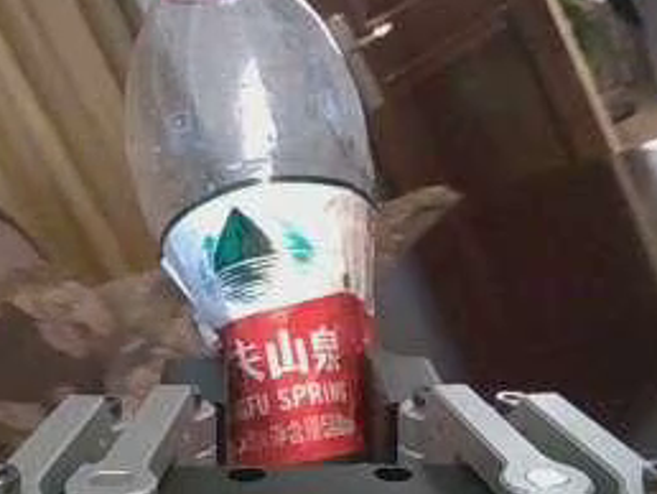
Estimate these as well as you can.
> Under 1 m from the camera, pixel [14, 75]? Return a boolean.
False
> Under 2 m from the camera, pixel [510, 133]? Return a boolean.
False
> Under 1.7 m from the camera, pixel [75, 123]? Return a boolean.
False
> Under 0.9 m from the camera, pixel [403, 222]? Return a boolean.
False
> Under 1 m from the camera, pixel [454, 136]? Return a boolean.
False
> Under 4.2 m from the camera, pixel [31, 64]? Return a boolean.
True
